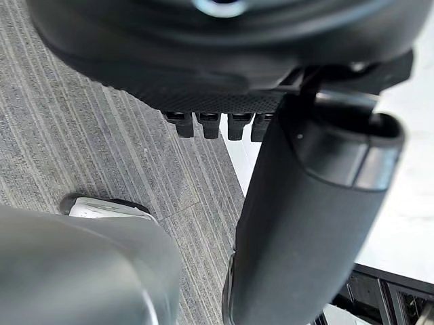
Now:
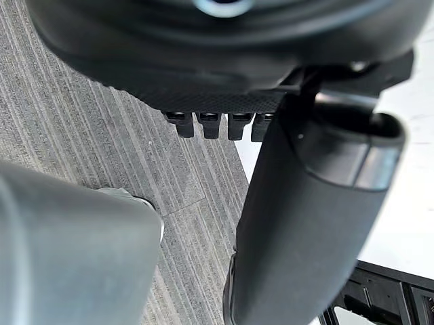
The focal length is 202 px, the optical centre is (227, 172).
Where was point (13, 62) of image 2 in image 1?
[10, 73]
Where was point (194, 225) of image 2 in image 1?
[189, 228]
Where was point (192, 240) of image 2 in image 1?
[188, 242]
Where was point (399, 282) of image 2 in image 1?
[377, 278]
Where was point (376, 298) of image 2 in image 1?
[357, 294]
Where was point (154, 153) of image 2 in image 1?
[149, 160]
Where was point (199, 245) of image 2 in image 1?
[194, 247]
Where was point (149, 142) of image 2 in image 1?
[145, 149]
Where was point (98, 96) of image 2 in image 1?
[94, 105]
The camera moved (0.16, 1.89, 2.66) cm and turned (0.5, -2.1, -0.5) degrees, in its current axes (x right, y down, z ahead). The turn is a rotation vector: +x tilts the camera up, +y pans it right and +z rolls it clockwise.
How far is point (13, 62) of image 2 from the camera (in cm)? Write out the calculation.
Same point in image 1: (10, 73)
Lens distortion: too large to triangulate
Estimated depth ≈ 41.3 cm
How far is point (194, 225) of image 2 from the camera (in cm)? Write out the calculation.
Same point in image 1: (189, 228)
Lens distortion: small
Without the rotation = (189, 228) rotated by (-0.5, 2.1, 0.5) degrees = (196, 229)
Disparity in y = 229 - 225 = 4 px, too small to triangulate
Estimated depth ≈ 55.7 cm
